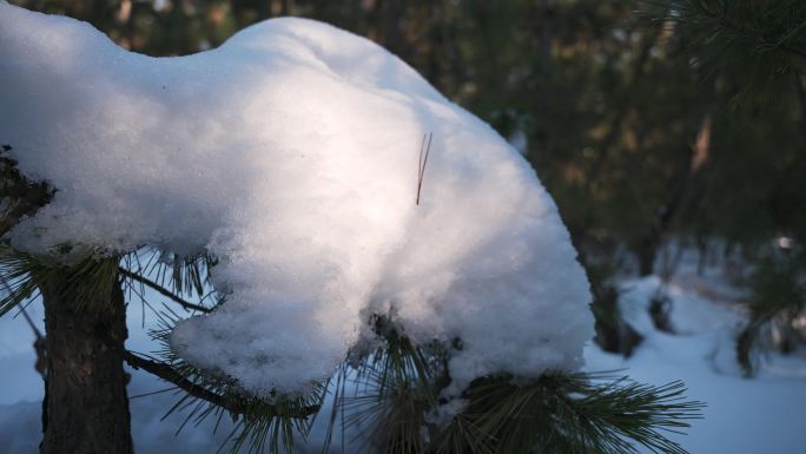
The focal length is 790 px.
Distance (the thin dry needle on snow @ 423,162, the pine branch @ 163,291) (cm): 32.4
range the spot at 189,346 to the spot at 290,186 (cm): 18.0
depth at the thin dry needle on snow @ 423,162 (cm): 86.8
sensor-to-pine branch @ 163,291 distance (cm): 87.9
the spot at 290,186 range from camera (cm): 77.5
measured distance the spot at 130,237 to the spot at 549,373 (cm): 48.5
